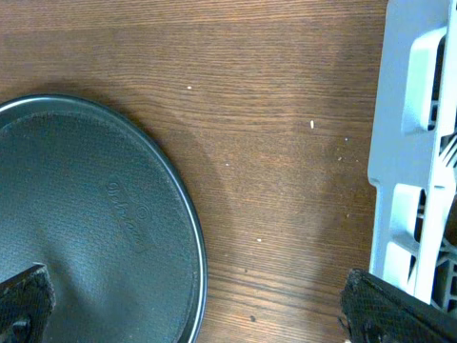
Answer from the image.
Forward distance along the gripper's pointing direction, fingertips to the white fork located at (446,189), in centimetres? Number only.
7.6
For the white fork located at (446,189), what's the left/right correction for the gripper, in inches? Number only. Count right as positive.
+5.3
